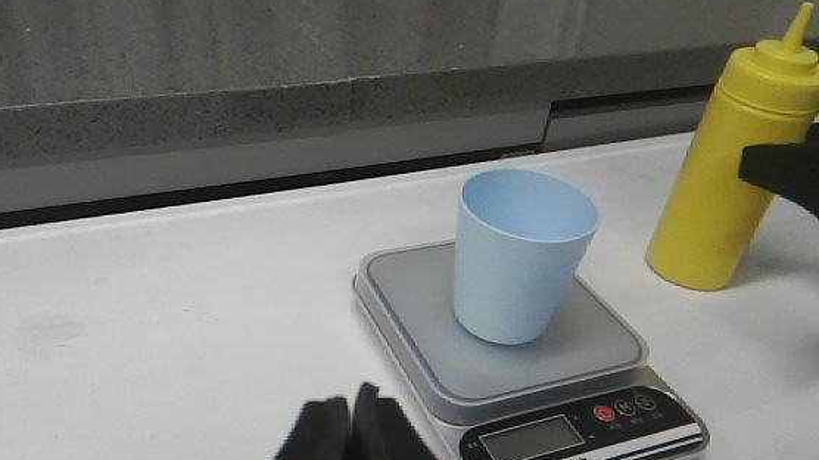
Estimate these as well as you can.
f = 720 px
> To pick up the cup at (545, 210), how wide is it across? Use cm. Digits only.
6.8
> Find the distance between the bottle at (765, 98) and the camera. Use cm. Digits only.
44.0
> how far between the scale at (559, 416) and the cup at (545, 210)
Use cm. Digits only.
11.8
